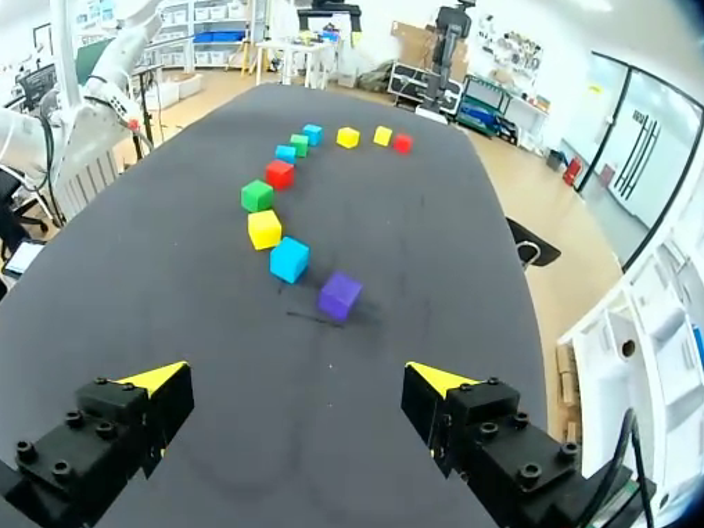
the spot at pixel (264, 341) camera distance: 25 centimeters
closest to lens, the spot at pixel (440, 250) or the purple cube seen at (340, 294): the purple cube seen at (340, 294)
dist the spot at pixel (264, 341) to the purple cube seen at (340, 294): 8 centimeters
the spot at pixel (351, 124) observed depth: 63 centimeters
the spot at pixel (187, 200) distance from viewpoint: 36 centimeters
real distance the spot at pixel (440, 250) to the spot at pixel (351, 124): 41 centimeters
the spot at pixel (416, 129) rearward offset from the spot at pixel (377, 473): 50 centimeters
